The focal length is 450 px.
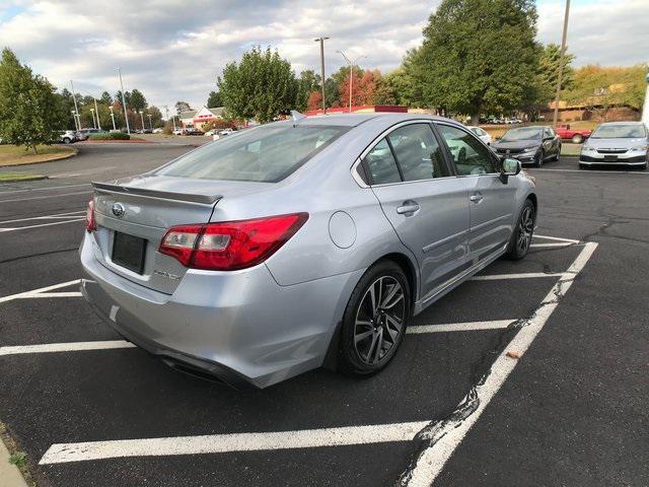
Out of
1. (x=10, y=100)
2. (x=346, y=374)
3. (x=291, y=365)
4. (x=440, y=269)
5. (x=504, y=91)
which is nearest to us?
(x=291, y=365)

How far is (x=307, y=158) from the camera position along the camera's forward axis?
2.68 m

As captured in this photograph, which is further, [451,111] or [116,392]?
[451,111]

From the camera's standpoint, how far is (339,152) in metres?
2.72

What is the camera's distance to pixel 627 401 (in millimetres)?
2629

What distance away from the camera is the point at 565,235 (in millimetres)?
6445

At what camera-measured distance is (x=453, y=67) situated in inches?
1549

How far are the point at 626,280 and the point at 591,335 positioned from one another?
5.13 feet

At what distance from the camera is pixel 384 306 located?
2850mm

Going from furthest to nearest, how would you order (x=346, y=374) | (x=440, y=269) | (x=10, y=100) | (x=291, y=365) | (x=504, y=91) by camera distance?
1. (x=504, y=91)
2. (x=10, y=100)
3. (x=440, y=269)
4. (x=346, y=374)
5. (x=291, y=365)

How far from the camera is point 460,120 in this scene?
54.0 metres

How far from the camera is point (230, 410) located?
2.64 meters

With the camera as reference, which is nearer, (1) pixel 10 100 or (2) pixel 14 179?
(2) pixel 14 179

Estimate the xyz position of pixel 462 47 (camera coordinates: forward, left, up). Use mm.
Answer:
(39438, -12050, 17082)

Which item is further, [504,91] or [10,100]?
[504,91]

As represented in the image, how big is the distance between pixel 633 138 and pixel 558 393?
1543cm

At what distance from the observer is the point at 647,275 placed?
4.70m

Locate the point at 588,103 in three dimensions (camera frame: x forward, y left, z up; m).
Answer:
(52.66, -30.70, 16.21)

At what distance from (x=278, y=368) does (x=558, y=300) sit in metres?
2.96

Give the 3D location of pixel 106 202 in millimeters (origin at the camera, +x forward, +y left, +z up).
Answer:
(2656, 1275, 241)

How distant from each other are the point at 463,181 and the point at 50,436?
3268 millimetres

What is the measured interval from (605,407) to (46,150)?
37009mm

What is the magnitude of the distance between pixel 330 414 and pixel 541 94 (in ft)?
153
